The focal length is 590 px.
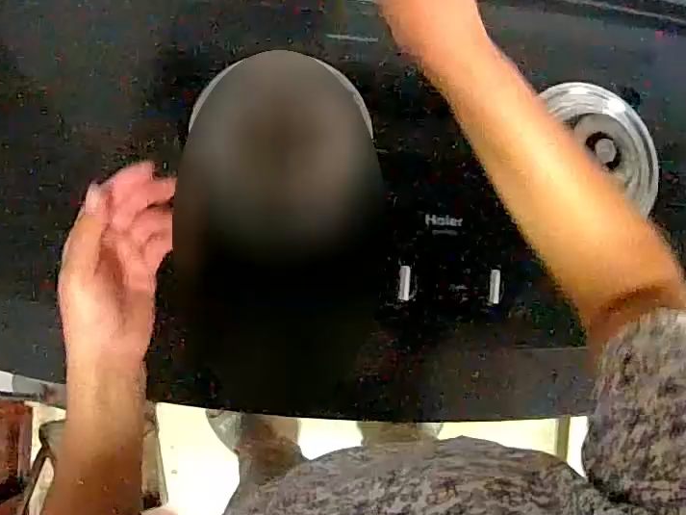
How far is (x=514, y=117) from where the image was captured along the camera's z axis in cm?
30.8

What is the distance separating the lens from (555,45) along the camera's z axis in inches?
32.52

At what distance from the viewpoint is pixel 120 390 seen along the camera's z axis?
0.365m

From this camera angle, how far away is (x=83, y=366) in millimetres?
354

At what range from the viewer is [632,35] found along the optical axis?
79.2cm

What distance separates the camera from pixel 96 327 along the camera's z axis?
0.352 m

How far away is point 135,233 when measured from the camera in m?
0.416
